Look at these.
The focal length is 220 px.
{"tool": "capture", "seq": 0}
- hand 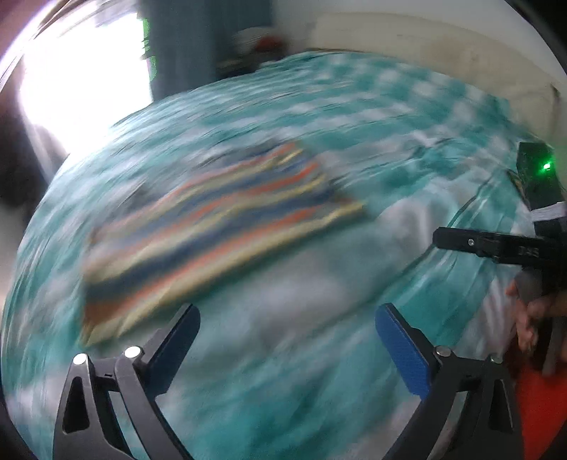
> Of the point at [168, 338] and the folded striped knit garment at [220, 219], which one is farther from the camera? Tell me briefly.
Probably the folded striped knit garment at [220, 219].
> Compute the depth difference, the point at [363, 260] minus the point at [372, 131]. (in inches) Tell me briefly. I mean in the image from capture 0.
Approximately -9.5 inches.
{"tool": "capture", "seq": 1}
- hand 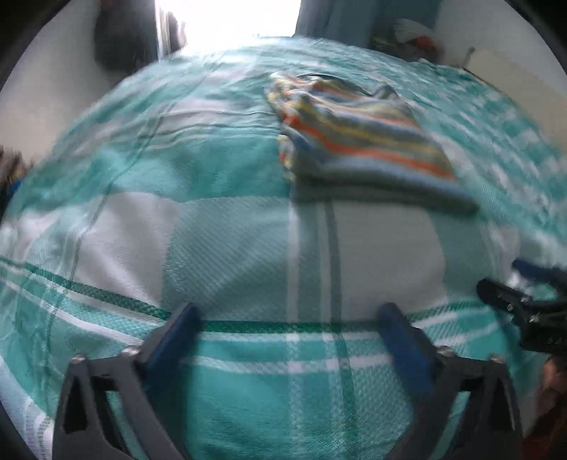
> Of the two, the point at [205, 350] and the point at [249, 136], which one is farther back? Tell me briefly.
The point at [249, 136] is further away.
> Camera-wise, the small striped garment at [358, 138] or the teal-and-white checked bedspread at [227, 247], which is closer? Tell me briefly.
The teal-and-white checked bedspread is closer to the camera.
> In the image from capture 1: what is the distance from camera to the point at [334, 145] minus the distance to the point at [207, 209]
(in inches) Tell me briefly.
by 1.0 inches
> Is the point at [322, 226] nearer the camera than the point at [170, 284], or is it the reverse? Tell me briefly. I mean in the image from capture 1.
Looks like the point at [170, 284].
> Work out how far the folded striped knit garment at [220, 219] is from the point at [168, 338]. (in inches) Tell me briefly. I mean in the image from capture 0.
roughly 7.7 inches
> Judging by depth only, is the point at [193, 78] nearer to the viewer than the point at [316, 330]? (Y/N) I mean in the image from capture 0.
N
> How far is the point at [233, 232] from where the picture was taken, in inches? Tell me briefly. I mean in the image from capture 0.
That's 9.4 inches.
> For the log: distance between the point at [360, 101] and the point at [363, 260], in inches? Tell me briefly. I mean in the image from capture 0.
They're about 26.0 inches apart.
